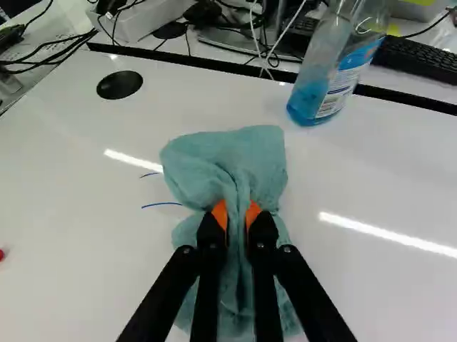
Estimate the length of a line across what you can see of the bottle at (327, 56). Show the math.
Actual span ~ 7.3 cm
Endpoints: (307, 48), (361, 69)
Span in the image = sqrt((361 - 307)**2 + (69 - 48)**2) = 58 px
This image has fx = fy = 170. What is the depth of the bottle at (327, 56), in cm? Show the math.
Depth = focal length * actual span / span in the image = 170 * 7.3 / 58 = 21.4 cm
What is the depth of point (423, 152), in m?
0.263
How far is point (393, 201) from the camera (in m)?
0.227
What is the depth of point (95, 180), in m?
0.242
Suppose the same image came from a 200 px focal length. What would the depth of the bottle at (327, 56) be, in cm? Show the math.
Depth = focal length * actual span / span in the image = 200 * 7.3 / 58 = 25.2 cm
